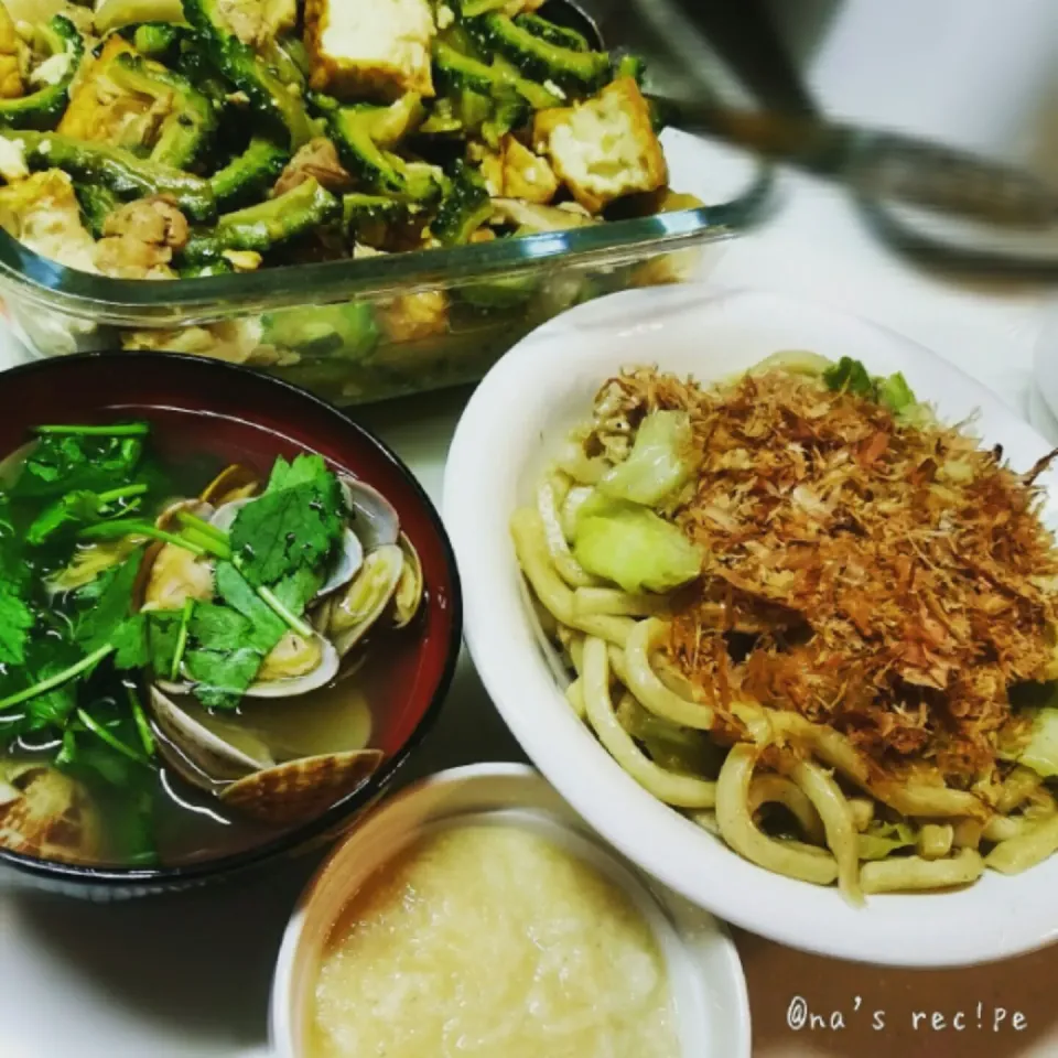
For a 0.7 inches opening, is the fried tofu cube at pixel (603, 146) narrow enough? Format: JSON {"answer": false}
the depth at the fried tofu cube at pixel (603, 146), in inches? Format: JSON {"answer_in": 17.9}
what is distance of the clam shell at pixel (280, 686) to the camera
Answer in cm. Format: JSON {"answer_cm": 36.9}
